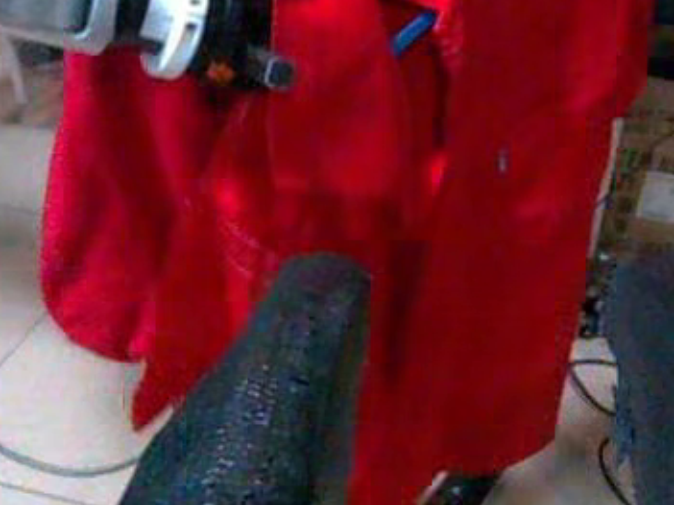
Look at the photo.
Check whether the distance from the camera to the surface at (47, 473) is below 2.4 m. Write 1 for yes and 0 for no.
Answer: 1
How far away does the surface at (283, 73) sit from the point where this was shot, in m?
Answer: Approximately 0.329 m.
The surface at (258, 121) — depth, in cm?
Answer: Approximately 36.7 cm.
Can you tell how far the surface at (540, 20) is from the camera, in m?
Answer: Approximately 0.446 m.
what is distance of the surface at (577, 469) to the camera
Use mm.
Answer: Approximately 967 mm.
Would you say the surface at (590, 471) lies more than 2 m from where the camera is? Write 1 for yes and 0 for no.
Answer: 0
